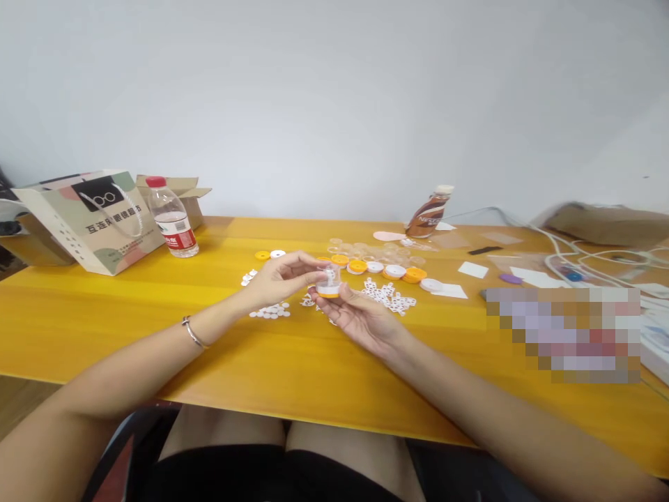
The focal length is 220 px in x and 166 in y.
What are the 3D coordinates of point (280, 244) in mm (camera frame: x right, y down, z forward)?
(-137, -24, 542)

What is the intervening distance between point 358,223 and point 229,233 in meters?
0.379

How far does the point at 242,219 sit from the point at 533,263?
27.85 inches

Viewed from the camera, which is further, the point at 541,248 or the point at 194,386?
the point at 541,248

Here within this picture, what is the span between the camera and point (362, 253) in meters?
0.514

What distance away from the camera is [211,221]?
0.625m

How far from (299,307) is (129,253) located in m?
0.390

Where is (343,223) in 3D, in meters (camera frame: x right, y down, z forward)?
(0.021, -0.110, 0.695)

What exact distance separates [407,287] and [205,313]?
36.0 cm

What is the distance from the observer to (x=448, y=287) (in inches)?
18.66

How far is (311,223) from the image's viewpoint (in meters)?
0.675

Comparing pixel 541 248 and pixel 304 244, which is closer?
pixel 304 244

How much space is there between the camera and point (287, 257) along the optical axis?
0.846 ft

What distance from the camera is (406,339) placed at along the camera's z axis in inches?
10.38

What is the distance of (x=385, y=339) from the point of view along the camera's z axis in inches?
10.39

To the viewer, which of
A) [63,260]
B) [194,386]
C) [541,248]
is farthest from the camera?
[541,248]

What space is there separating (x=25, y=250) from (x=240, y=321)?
517 millimetres

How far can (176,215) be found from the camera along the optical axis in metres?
0.376

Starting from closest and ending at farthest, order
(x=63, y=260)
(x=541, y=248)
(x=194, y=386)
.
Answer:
(x=194, y=386) → (x=63, y=260) → (x=541, y=248)

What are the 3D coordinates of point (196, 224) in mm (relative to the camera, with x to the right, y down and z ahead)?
(-404, -106, 569)

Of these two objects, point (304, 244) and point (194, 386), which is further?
point (304, 244)

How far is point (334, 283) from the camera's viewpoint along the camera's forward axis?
27.7 cm

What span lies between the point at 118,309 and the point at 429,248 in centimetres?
65.9
